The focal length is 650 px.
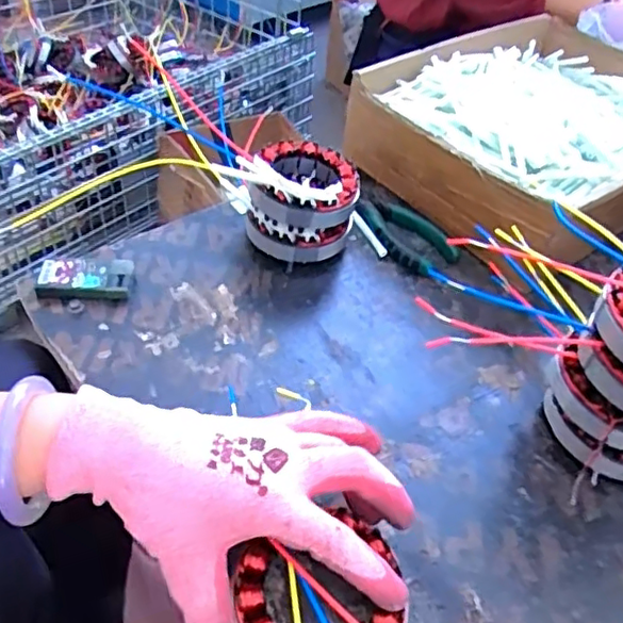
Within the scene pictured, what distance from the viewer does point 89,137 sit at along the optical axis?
3.493 feet

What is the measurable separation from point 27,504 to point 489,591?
25.0 centimetres

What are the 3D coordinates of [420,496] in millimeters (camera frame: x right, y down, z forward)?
(66, 112, 404)

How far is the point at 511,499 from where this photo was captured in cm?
41.3

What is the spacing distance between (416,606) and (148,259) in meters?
0.311

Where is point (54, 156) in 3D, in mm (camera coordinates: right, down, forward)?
(-413, -251, 1031)

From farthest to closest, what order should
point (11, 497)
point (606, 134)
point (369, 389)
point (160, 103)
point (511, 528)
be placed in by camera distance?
point (160, 103), point (606, 134), point (369, 389), point (511, 528), point (11, 497)

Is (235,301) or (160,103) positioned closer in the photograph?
(235,301)

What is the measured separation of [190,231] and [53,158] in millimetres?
614

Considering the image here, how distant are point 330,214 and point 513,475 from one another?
0.223 meters

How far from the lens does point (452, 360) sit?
480 millimetres

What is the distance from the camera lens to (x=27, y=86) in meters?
1.348

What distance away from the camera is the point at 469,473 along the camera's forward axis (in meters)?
0.424

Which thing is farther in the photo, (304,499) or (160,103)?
(160,103)

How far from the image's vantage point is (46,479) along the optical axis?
0.307 meters

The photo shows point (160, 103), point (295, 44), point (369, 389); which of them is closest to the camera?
point (369, 389)

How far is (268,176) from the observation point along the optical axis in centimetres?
47.2

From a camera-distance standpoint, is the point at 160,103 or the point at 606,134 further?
the point at 160,103

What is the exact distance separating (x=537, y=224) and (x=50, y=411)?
0.366 m

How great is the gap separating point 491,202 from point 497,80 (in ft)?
0.571

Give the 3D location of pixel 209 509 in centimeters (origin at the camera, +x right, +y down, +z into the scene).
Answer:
(-4.7, 9.1, 30.6)

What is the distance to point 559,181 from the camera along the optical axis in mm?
536

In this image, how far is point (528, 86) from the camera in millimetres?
621
